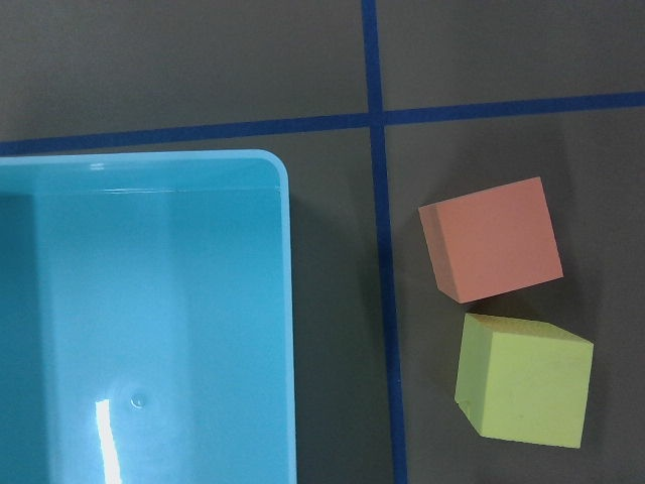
(1) Find the depth of the point at (349, 27). I need it in inches.
Solution: 12.8 inches
(2) Would the turquoise box at (152, 323) be more than 20 inches from the camera in this shot? Write 1 for yes and 0 for no.
Solution: 0
(3) How far away does the point at (549, 265) sit from the point where this was shot? I need it in inches.
Solution: 10.7 inches
(4) Checking: how far is the point at (2, 98) from my camera right now? I need it in inches.
Solution: 13.1 inches
